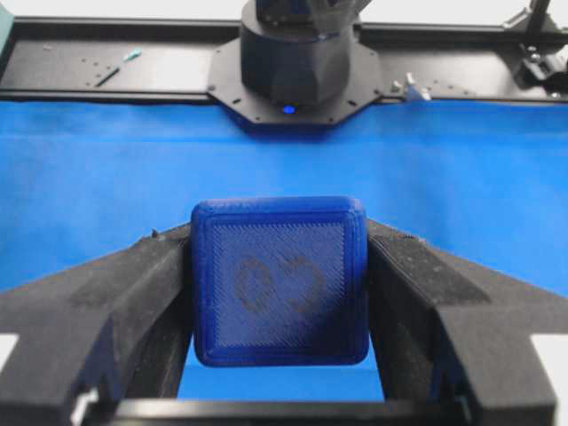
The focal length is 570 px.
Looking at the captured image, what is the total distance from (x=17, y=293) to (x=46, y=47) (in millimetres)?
745

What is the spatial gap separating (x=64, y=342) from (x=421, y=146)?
56.4 centimetres

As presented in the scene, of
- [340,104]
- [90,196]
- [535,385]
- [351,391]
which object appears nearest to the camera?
[535,385]

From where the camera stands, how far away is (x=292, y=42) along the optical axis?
578 millimetres

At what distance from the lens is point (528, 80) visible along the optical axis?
70.6 centimetres

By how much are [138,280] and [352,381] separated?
35.3 cm

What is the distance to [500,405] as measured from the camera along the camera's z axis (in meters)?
0.078

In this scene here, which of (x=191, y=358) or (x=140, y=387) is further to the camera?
(x=191, y=358)

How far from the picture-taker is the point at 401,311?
11.1 centimetres

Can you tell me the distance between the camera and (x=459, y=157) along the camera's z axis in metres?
0.602

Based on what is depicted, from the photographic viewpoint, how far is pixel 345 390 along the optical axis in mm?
422

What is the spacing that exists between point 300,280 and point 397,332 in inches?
1.35

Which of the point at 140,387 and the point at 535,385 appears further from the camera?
the point at 140,387

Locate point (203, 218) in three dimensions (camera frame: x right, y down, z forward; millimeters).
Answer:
(-14, 2, 115)

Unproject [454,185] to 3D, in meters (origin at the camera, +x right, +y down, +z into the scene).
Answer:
(0.184, -0.025, 0.574)

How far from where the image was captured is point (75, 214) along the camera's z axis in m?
0.546

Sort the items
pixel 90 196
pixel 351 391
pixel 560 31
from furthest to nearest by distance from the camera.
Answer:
pixel 560 31, pixel 90 196, pixel 351 391

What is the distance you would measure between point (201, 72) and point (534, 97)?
0.404 metres

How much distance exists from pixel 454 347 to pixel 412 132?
0.562 m

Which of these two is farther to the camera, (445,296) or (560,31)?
(560,31)

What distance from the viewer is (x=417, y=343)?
102mm

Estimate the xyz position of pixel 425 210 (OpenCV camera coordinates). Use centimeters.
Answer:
(14.7, 0.2, 55.0)

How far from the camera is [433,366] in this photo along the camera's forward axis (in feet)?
0.305
